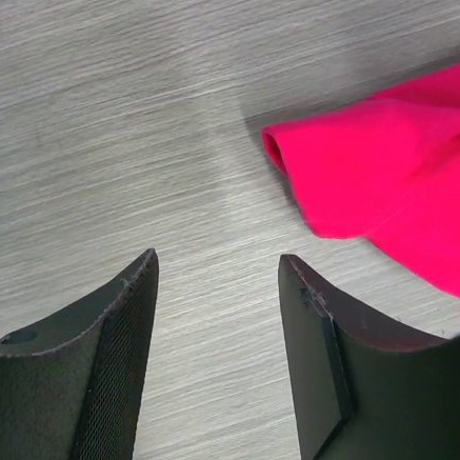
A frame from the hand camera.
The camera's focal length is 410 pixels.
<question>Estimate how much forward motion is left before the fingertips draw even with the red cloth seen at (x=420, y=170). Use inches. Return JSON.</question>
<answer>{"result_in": 4}</answer>
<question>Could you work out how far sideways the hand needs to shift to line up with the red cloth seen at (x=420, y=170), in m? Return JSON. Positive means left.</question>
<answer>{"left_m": -0.12}</answer>
